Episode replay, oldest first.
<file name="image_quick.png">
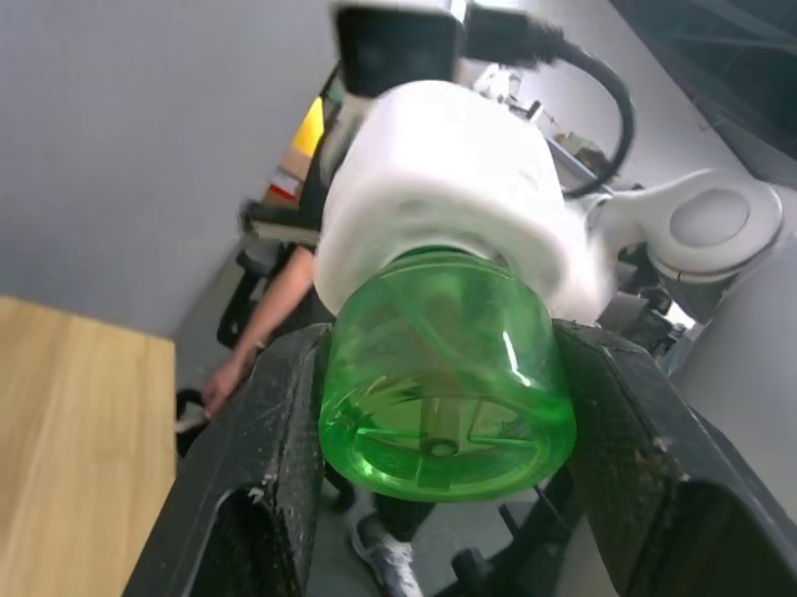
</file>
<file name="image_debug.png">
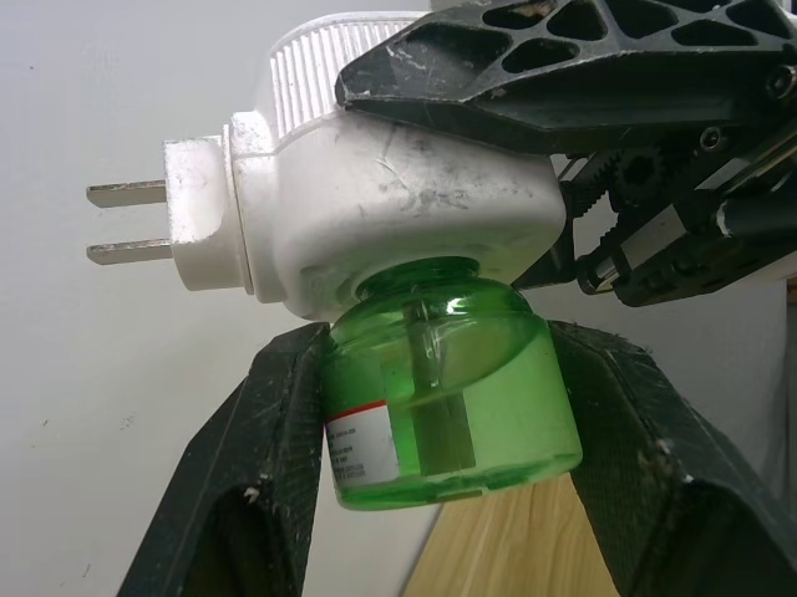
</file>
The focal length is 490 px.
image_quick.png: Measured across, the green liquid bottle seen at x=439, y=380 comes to 4 cm.
